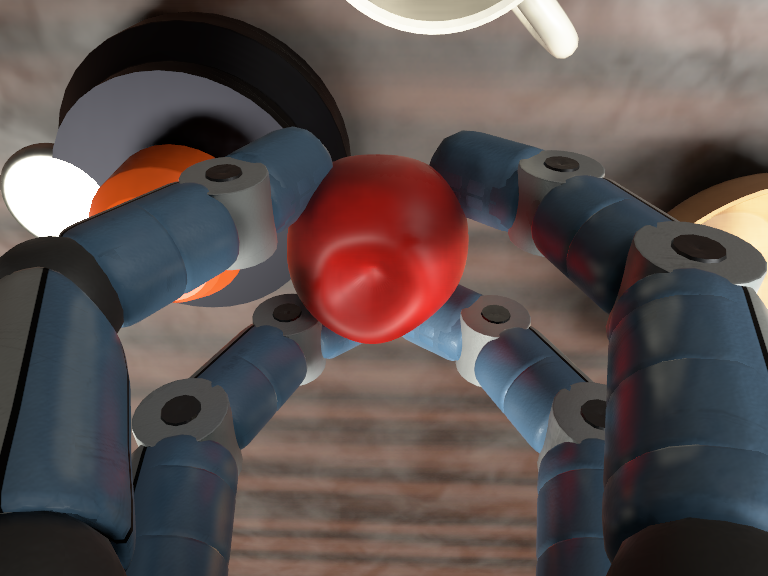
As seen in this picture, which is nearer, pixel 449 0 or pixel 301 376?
pixel 301 376

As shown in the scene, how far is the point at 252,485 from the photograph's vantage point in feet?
1.599

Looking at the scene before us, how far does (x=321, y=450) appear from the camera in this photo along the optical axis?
45.8cm

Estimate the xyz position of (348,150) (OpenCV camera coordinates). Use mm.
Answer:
(-19, -74, 293)

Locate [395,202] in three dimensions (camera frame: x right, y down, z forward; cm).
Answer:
(0.2, -1.6, 10.3)

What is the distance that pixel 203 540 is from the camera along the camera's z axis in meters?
0.084

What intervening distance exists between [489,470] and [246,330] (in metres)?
0.401

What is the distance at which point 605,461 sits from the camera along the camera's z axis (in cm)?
6.0

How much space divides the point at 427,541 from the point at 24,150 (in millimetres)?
477

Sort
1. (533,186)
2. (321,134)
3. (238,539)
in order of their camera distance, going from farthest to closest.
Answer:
1. (238,539)
2. (321,134)
3. (533,186)

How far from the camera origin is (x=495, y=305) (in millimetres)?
129

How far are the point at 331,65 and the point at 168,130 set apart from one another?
0.089 m

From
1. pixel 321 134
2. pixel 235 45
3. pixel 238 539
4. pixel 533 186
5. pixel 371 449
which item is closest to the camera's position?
pixel 533 186

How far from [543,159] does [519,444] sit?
388 millimetres

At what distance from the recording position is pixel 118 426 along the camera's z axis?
6.0cm

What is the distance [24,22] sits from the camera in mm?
266

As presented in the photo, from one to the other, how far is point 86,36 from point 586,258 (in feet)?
0.923

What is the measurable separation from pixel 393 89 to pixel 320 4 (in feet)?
0.174

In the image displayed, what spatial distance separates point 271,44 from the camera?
10.18 inches

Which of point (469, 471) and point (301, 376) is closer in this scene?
point (301, 376)

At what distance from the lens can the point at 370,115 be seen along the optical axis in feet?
0.960

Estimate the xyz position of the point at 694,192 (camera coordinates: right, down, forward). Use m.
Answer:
(0.181, -0.056, 0.319)

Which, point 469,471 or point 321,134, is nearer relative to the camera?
point 321,134
